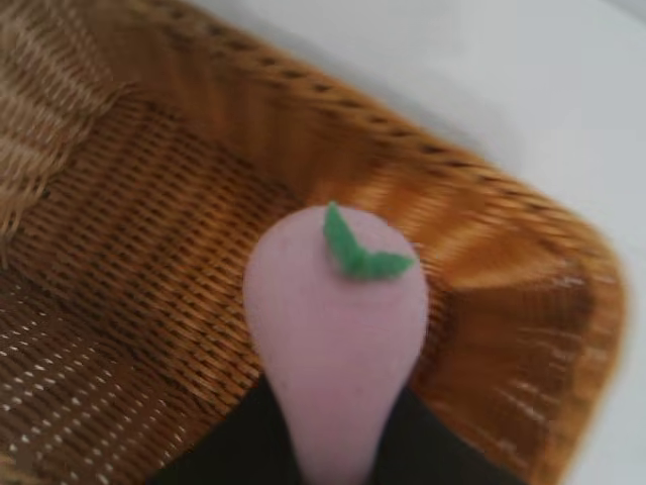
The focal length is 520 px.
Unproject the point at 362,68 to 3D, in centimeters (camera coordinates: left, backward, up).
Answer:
(-2.0, -27.8, 8.7)

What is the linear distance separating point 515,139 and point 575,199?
43mm

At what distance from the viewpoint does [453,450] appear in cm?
7.3

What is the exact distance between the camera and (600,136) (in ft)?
0.899

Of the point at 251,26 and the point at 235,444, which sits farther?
the point at 251,26

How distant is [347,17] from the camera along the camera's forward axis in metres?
0.281

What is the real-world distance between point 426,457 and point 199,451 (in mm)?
31

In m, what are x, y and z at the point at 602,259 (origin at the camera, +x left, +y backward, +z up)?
(-0.104, -0.196, -0.010)

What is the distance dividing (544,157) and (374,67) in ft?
0.332

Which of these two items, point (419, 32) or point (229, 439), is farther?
point (419, 32)

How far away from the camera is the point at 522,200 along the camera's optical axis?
197 mm

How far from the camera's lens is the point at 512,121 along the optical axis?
0.906 ft

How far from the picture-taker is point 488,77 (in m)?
0.279

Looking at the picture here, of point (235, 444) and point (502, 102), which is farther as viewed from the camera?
point (502, 102)

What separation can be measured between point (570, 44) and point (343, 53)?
4.79 inches

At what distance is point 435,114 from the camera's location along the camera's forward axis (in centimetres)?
27.6

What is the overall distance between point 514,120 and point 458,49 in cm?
4.9

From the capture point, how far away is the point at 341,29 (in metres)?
0.280

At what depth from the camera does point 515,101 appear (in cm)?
27.8

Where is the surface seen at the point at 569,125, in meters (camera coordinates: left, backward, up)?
(-0.128, -0.275, 0.056)

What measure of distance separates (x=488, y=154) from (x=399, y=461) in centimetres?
22.9
